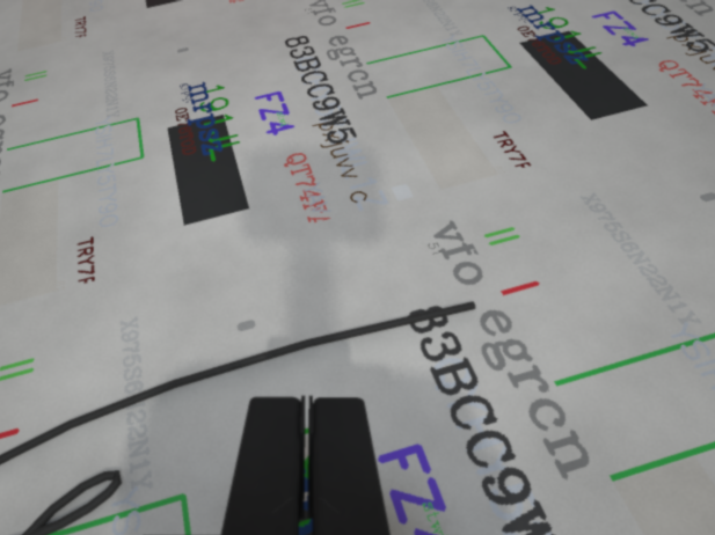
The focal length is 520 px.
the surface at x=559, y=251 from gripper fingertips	13.9 centimetres
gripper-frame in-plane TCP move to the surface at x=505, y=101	Right 10.2 centimetres, up 8.7 centimetres
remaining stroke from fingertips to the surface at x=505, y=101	16.7 centimetres
